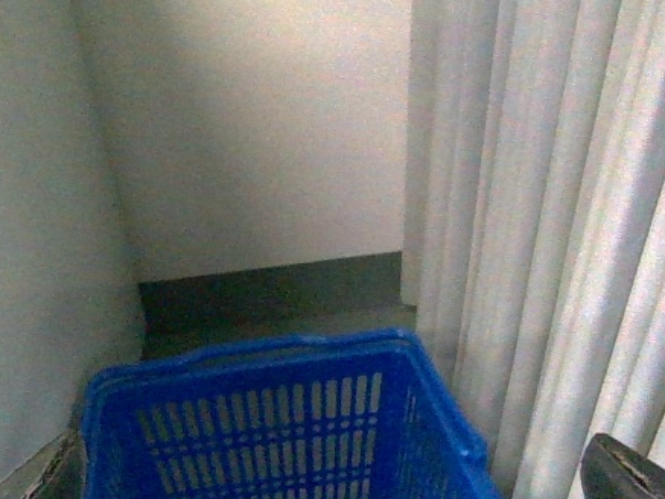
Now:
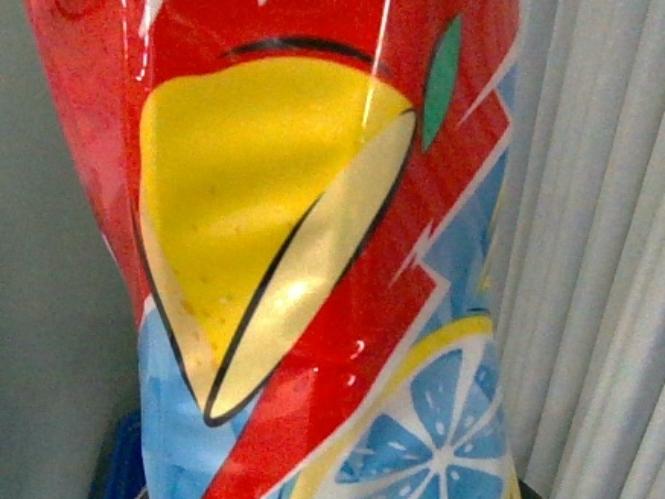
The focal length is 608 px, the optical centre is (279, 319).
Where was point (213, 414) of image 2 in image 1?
moved
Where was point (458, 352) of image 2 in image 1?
moved
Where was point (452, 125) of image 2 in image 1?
moved
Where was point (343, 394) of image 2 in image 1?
moved
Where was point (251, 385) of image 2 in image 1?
moved
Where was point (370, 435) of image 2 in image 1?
moved
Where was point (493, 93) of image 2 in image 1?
moved
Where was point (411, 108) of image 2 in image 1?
moved
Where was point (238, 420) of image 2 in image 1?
moved
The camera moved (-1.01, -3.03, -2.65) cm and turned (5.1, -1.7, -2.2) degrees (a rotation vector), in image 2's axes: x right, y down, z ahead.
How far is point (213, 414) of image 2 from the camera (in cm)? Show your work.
In image 1: it moved, so can't triangulate
Estimated depth ≈ 6.5 cm
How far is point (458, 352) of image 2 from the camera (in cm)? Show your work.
In image 1: it moved, so can't triangulate
Estimated depth ≈ 6.6 cm
